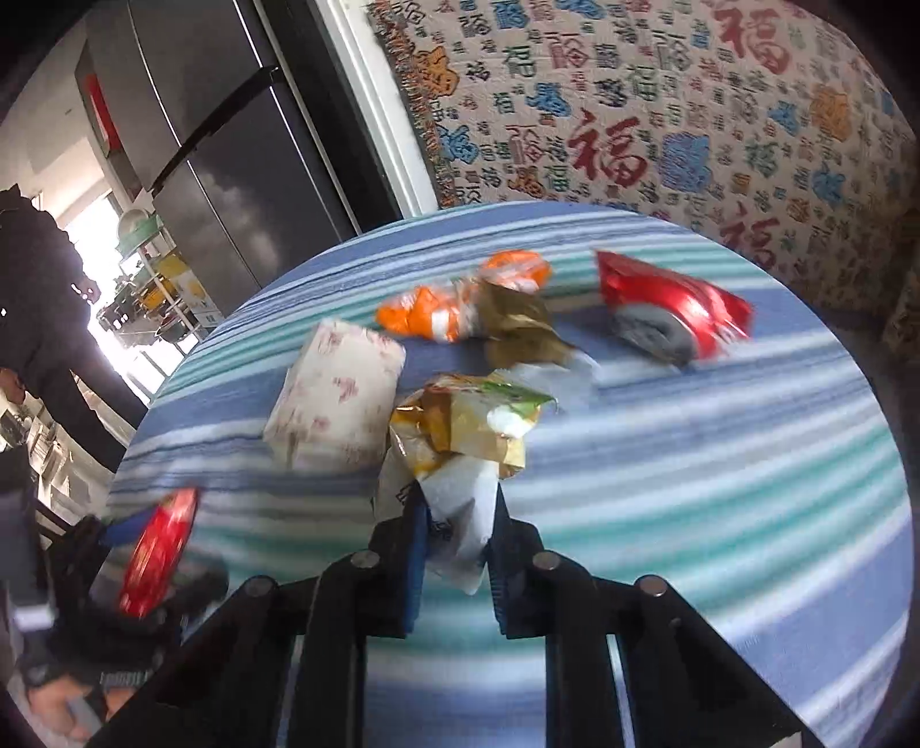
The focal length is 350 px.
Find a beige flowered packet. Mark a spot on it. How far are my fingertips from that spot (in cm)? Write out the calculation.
Where the fingertips would meet: pixel (456, 495), depth ≈ 12.9 cm
Beige flowered packet: pixel (337, 395), depth ≈ 16.9 cm
Forward = object depth - fingertip depth = 16.9 - 12.9 = 4.0 cm
Right of the fingertips ≈ -5.9 cm
Down from the fingertips ≈ -3.8 cm
Total distance = √(forward² + right² + down²) = √(4.0² + (-5.9)² + (-3.8)²) = 8.1 cm
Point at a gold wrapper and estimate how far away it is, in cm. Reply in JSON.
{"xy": [518, 328], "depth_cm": 17.4}
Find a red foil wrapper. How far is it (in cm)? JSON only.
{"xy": [673, 305], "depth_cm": 13.2}
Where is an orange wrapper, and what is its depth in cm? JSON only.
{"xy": [437, 314], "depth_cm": 19.8}
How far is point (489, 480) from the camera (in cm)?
9.0
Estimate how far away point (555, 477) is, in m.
0.151
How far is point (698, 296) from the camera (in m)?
0.131
